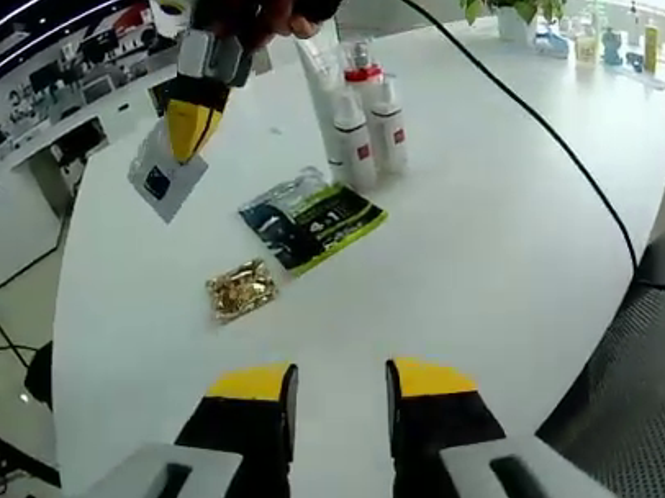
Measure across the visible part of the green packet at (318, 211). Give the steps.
Real span ≈ 11.5 cm
Edges: (265, 244), (352, 190)
Apparent span = √((352 − 265)² + (244 − 190)²) = 102 px
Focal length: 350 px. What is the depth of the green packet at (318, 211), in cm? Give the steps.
Depth = focal length × real span / apparent span = 350 × 11.5 / 102 = 39.5 cm
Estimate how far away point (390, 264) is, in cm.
30.1
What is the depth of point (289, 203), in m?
0.405
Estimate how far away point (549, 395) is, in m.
0.168
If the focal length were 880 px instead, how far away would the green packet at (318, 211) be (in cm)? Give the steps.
Depth = focal length × real span / apparent span = 880 × 11.5 / 102 = 99.2 cm
